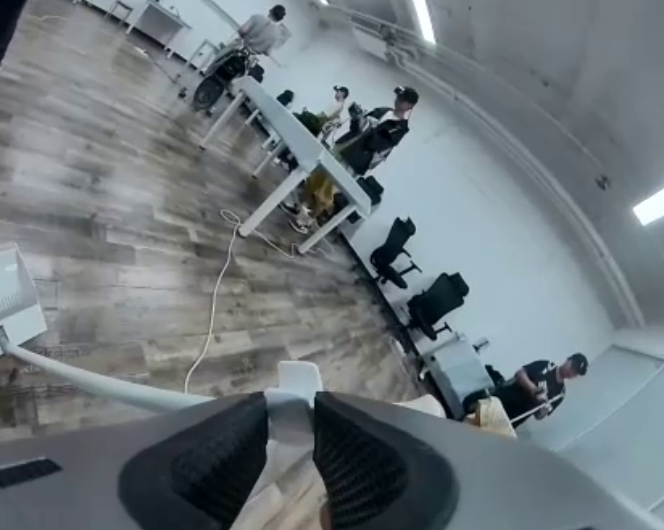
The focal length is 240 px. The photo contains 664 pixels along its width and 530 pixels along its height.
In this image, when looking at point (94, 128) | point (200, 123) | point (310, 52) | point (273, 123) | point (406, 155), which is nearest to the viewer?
point (94, 128)

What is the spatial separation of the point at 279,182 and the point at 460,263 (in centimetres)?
288.1

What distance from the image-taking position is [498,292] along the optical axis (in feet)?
10.47

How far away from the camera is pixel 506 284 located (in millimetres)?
3167

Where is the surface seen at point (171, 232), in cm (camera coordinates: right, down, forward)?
(-75.5, -16.1, 99.5)

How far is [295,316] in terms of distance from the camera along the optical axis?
1488mm

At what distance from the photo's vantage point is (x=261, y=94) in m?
1.58

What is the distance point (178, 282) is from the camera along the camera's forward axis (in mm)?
867

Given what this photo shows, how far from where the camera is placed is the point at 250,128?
4.47 metres

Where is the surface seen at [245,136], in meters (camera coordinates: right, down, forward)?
(-1.391, -2.195, 3.651)

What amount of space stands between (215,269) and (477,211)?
3.74 meters

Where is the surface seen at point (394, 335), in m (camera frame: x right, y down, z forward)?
(0.846, 0.942, 3.189)

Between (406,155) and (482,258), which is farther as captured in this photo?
(406,155)

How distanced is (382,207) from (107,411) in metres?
4.16

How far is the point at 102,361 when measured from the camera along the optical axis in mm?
456

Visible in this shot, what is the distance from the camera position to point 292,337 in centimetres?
132.2

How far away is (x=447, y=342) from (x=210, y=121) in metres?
4.30

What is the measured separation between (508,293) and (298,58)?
278.59 inches

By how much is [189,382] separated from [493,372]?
3.69 meters

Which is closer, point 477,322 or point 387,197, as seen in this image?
point 477,322

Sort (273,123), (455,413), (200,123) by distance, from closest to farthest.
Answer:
(273,123) < (200,123) < (455,413)

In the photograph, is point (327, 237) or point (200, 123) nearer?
point (200, 123)

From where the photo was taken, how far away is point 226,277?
114.9 centimetres
